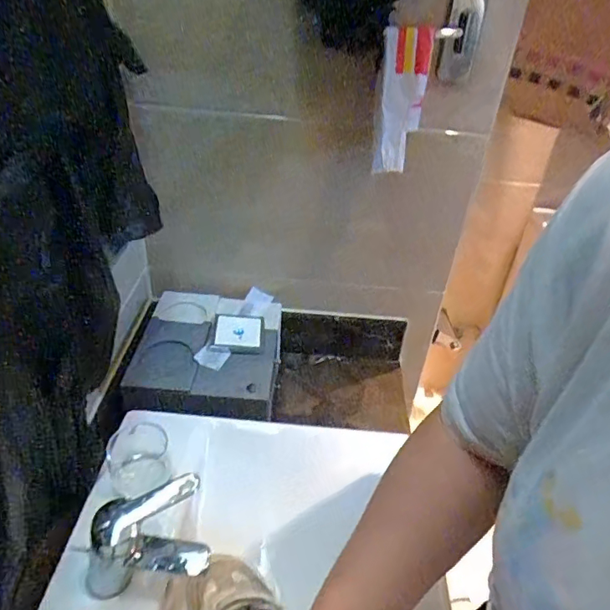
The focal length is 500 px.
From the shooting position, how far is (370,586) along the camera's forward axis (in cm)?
40.0

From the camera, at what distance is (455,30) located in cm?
67.7

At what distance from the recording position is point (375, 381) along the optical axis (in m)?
1.026

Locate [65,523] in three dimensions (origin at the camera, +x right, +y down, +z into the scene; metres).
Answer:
(-0.284, 0.259, 0.592)

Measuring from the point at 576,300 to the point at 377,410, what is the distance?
745 mm

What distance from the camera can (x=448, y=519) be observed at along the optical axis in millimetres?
417

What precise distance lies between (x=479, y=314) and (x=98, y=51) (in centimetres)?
163.7

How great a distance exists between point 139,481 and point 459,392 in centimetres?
43.0

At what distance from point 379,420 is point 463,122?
0.556 meters

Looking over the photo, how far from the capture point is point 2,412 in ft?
1.781

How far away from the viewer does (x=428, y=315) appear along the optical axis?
41.46 inches

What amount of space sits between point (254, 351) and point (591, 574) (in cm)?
67.7

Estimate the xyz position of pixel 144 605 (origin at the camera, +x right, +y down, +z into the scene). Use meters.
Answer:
(-0.169, 0.317, 0.525)

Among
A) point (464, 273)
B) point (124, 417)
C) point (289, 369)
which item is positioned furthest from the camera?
point (464, 273)

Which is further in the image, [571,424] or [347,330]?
[347,330]

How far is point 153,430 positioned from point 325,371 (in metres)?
0.423

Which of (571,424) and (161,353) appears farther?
(161,353)

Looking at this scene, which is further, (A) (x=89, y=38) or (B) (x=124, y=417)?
(B) (x=124, y=417)

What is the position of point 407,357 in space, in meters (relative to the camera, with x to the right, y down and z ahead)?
(0.221, 0.113, 1.070)

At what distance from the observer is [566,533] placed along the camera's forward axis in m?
0.244

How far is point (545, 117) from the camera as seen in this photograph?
1134mm

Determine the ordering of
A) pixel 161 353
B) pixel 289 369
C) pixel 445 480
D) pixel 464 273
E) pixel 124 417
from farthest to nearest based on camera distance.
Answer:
pixel 464 273
pixel 289 369
pixel 161 353
pixel 124 417
pixel 445 480

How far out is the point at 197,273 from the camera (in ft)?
3.031
